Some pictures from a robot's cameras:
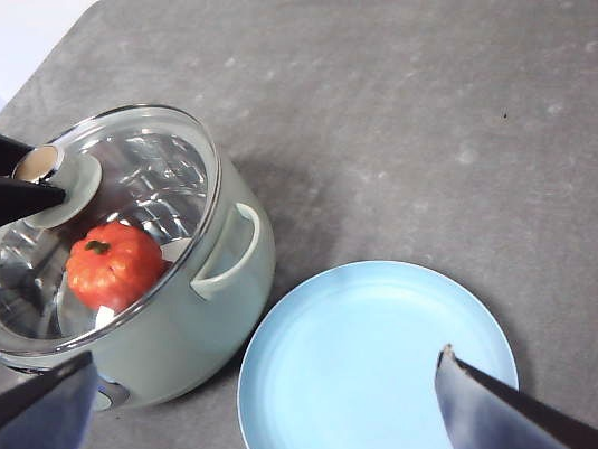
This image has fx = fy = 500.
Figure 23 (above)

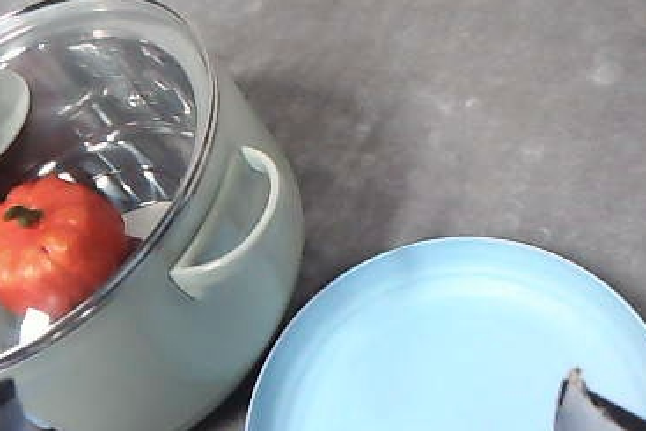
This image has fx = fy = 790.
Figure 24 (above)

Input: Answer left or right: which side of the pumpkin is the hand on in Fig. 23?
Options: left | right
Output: right
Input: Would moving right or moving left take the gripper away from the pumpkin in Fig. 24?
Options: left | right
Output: right
